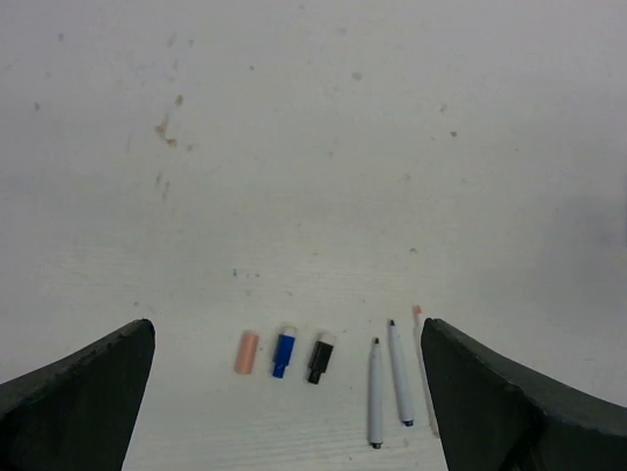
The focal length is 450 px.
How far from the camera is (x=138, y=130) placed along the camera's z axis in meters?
0.366

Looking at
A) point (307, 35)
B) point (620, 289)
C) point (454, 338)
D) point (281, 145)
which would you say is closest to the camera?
point (454, 338)

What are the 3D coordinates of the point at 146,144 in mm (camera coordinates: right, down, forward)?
(-134, -73, 366)

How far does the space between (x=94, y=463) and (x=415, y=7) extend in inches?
18.72

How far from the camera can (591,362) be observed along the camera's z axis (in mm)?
424

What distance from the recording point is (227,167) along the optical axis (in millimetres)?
378

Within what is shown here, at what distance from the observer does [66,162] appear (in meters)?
0.348

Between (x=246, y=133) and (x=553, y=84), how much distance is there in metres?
0.334

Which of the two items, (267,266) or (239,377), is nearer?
(239,377)

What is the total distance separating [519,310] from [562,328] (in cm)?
5.0

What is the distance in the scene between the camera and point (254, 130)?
389 mm

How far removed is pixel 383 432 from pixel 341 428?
0.036m

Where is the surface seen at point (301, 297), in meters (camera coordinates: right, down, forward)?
(-0.009, 0.051, 0.370)

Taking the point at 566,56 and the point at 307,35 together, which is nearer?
the point at 307,35

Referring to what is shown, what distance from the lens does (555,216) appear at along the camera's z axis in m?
0.447

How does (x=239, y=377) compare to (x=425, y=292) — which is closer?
(x=239, y=377)

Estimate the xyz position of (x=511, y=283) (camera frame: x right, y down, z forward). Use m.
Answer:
(0.186, 0.045, 0.420)

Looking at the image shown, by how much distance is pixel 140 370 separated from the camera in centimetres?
13.5

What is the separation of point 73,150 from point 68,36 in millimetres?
96

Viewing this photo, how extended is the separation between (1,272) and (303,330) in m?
0.225

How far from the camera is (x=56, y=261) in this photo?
13.09 inches

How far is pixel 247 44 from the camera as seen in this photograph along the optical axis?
15.91 inches

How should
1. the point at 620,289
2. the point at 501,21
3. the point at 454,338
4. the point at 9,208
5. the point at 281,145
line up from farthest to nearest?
the point at 501,21 → the point at 620,289 → the point at 281,145 → the point at 9,208 → the point at 454,338
